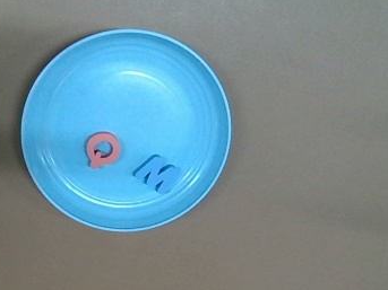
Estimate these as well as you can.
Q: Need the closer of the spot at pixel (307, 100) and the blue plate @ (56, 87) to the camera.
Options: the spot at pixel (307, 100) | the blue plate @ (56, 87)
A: the blue plate @ (56, 87)
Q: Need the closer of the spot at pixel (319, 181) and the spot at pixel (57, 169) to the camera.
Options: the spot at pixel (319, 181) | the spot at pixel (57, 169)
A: the spot at pixel (57, 169)
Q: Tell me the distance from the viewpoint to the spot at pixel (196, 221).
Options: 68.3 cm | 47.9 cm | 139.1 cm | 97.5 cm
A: 47.9 cm
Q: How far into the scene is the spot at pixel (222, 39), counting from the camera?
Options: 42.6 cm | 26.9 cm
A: 42.6 cm
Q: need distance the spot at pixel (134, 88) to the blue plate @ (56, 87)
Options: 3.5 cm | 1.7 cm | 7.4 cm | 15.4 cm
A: 7.4 cm
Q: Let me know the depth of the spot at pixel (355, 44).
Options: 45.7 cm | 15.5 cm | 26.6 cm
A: 45.7 cm
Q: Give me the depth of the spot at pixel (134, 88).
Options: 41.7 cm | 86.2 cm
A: 41.7 cm
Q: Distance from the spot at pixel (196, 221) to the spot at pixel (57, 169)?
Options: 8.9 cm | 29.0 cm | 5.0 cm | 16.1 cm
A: 16.1 cm
